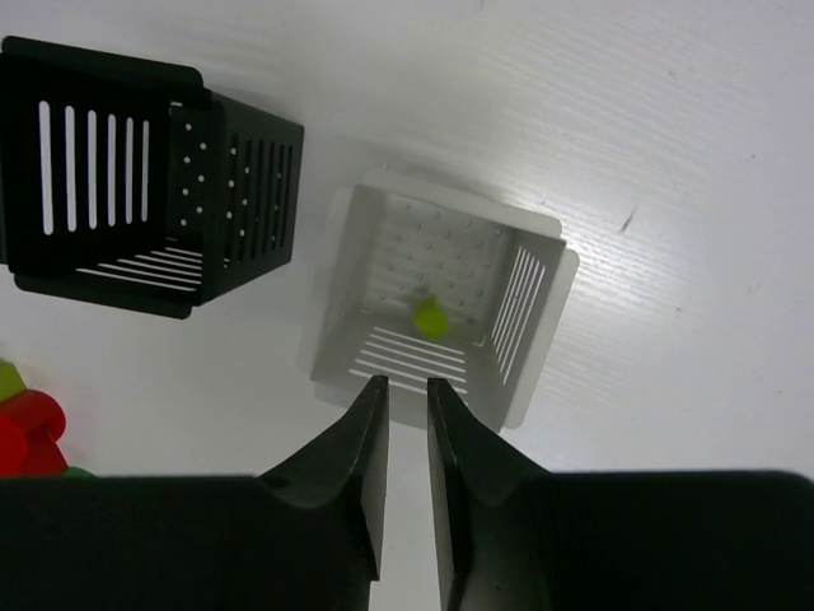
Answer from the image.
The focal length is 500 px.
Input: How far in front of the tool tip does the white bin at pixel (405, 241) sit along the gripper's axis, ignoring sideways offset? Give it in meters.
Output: Roughly 0.126m.
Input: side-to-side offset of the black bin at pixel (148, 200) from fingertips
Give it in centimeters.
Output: 13.6cm to the left, more or less.
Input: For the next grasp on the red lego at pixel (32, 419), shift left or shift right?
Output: Confirmed: left.
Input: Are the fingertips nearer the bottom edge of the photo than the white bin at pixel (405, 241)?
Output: Yes.
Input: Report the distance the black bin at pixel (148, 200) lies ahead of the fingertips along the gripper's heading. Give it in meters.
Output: 0.134m from the fingertips.
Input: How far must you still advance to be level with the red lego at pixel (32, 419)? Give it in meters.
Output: The red lego at pixel (32, 419) is 0.068m ahead.
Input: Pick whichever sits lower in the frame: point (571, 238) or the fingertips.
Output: The fingertips are lower in the frame.
